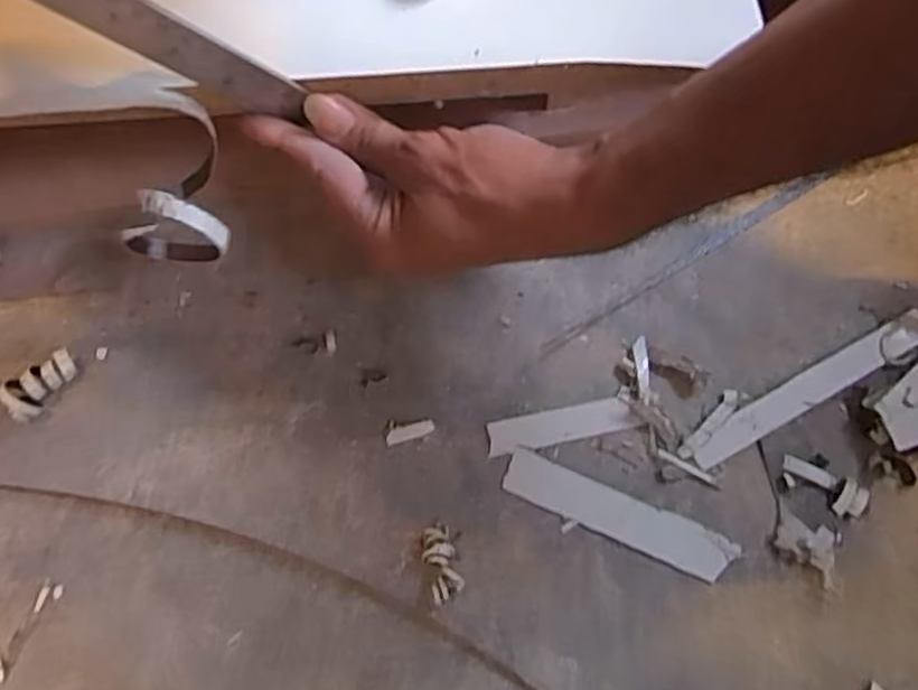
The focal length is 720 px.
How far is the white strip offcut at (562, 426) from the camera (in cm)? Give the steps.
Opposite edges: (489, 440), (630, 410)
Real size ≈ 8.3 cm
Apparent size = √((630 − 489)² + (440 − 410)²) = 144 px
Depth = focal length × real size ÷ apparent size = 720 × 8.3 ÷ 144 = 41.5 cm
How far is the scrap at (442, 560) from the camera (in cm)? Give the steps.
Opposite edges: (428, 526), (448, 600)
Real size ≈ 4.0 cm
Apparent size = √((448 − 428)² + (600 − 526)²) = 77 px
Depth = focal length × real size ÷ apparent size = 720 × 4.0 ÷ 77 = 37.4 cm
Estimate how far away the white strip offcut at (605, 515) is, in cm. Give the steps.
Opposite edges: (508, 466), (728, 565)
Real size ≈ 13.2 cm
Apparent size = √((728 − 508)² + (565 − 466)²) = 241 px
Depth = focal length × real size ÷ apparent size = 720 × 13.2 ÷ 241 = 39.4 cm
